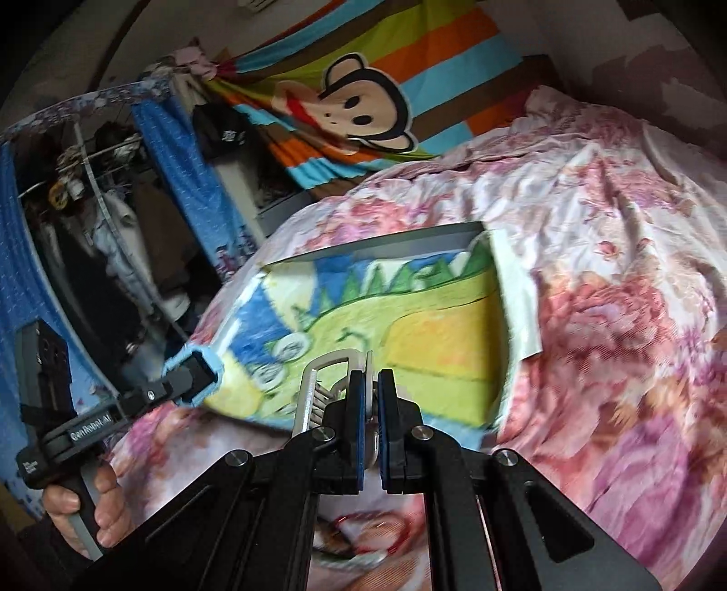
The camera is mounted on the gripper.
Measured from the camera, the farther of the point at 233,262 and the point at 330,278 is the point at 233,262.
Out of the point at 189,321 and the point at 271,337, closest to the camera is the point at 271,337.
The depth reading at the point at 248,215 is 136 cm.
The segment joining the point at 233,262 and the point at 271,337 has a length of 93 cm.
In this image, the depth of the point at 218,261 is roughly 105 cm.
